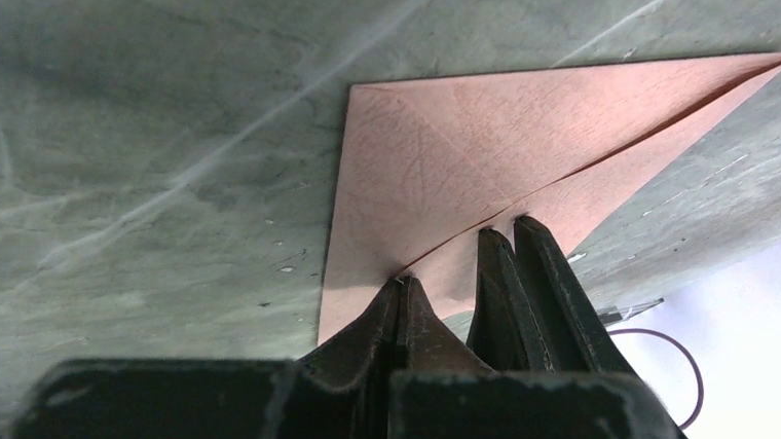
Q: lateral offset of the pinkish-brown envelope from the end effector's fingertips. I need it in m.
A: 0.018 meters to the right or so.
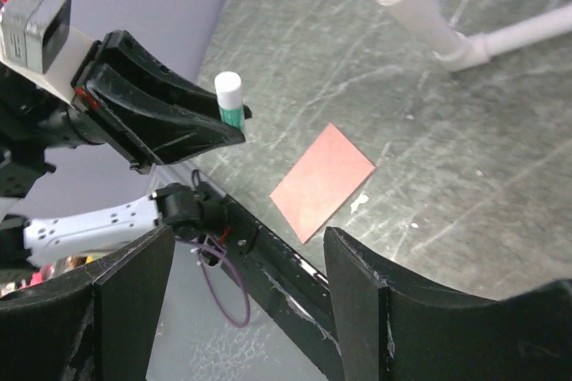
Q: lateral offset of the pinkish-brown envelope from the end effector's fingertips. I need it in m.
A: 0.111 meters to the right or so.
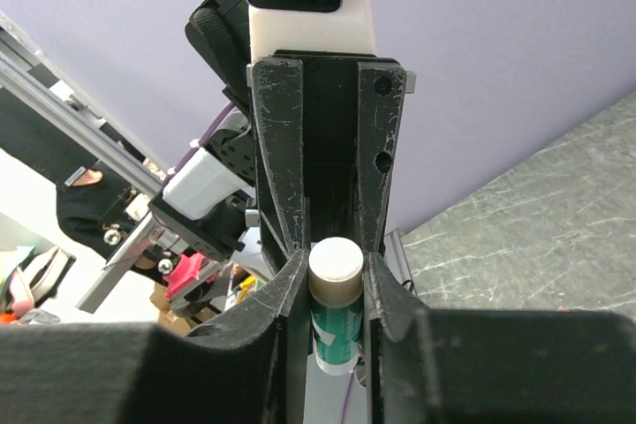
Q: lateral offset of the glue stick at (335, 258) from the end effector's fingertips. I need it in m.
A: 0.001 meters to the left or so.
